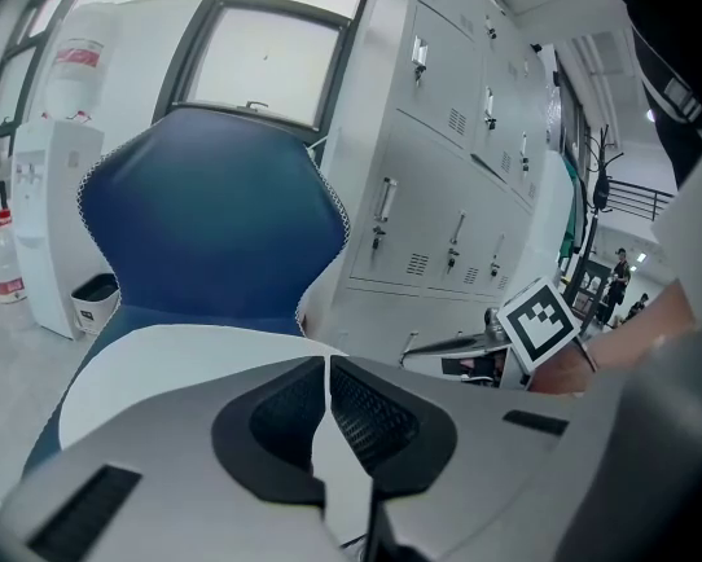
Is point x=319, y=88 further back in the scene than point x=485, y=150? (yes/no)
Yes
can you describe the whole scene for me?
a gripper with dark, textured fingertips is in front of a blue chair, with a round white surface just below the backrest. behind it are light grey lockers with keys in their locks, plus a window and a water dispenser on the left. on the right there's someone's arm near a black-and-white square marker, and people stand further back.
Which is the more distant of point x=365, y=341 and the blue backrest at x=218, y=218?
Point x=365, y=341
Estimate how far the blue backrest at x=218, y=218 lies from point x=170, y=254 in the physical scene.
10.8 cm
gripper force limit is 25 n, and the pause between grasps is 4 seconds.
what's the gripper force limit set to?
25 n
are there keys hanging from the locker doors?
yes, several of them
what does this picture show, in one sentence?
a wide-angle view from a gripper facing a blue chair in a room with grey lockers, a water dispenser and a person's arm off to the right.
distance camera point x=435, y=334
79.7 cm
